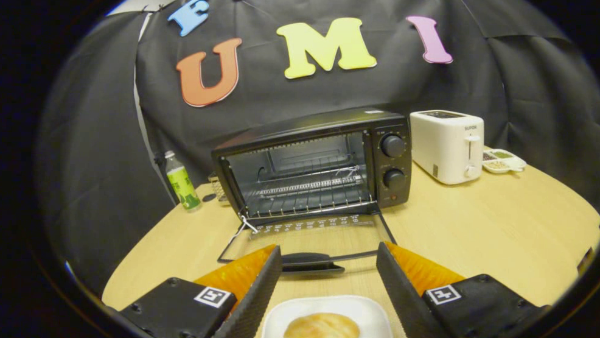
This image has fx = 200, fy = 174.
Give the 3D distance separating the white toaster at [448, 145] and the black toaster oven at [314, 160].
=> Roughly 330 millimeters in a straight line.
Depth comparison between the black toaster oven at [314, 160] and point [409, 306]: which is farther?
=> Looks like the black toaster oven at [314, 160].
Where along the depth axis is the white toaster at [448, 145], counting from the camera?
=> The white toaster at [448, 145] sits about 303 millimeters away.
What is the range offset of the green-labelled bottle at [182, 181] behind point [193, 260]?
=> About 185 millimeters.
